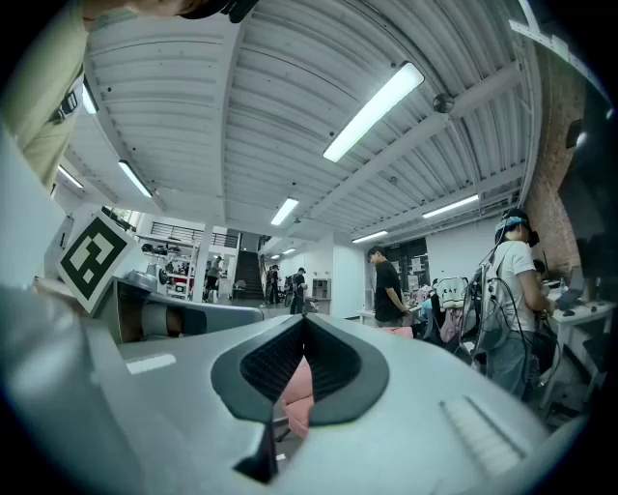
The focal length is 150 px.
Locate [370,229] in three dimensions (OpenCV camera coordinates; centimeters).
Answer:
(189.3, -43.6, 413.5)

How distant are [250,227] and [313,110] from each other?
11.552 ft

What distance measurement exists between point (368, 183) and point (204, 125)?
262.8 cm

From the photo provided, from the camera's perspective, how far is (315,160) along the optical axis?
1.984 metres

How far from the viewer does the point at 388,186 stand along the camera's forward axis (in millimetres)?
2390

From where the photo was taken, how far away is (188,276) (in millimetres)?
2962

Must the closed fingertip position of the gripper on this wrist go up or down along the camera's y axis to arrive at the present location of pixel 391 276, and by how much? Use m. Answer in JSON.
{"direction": "down", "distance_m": 0.288}

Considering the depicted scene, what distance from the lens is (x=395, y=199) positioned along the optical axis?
9.069 ft

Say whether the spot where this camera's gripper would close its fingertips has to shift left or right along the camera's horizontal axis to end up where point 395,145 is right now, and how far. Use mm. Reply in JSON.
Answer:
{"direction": "right", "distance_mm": 1128}

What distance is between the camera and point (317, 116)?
132.8 cm

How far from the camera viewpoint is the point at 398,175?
2.099 metres

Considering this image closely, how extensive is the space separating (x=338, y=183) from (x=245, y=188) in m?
1.771

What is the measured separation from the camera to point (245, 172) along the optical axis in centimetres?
223.6

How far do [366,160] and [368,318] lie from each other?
2.300 metres

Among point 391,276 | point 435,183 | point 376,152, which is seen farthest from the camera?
point 435,183

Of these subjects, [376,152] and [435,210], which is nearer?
[376,152]

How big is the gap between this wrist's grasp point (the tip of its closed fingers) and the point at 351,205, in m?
3.312

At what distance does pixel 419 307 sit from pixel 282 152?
308.5 centimetres

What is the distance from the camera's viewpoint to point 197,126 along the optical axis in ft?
4.097

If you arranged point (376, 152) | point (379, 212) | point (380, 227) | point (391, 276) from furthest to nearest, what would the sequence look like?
1. point (380, 227)
2. point (379, 212)
3. point (376, 152)
4. point (391, 276)

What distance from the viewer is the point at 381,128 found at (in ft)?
4.470

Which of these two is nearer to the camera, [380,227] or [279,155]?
[279,155]

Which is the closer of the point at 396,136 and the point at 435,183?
the point at 396,136

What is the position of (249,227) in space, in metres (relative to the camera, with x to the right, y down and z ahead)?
(-1.698, -0.492, 4.161)

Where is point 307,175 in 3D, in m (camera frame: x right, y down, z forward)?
(0.013, -1.156, 2.322)

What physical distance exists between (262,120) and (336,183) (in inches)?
61.60

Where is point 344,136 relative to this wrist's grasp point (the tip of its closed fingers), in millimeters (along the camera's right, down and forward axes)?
(369, -1092, 1098)
